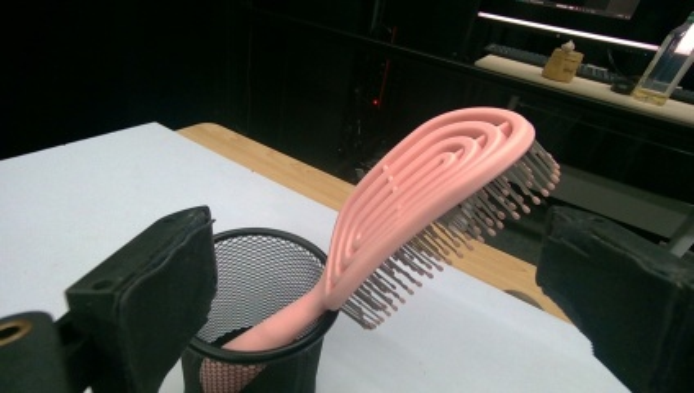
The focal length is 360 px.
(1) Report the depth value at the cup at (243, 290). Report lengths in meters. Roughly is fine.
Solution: 0.23 meters
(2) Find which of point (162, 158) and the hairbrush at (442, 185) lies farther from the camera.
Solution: point (162, 158)
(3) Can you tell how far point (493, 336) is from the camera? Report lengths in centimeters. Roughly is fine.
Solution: 30 centimeters
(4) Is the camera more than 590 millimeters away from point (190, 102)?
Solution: yes
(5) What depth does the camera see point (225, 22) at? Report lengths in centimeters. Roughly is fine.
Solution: 121 centimeters
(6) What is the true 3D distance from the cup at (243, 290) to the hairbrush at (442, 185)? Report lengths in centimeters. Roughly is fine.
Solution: 15 centimeters
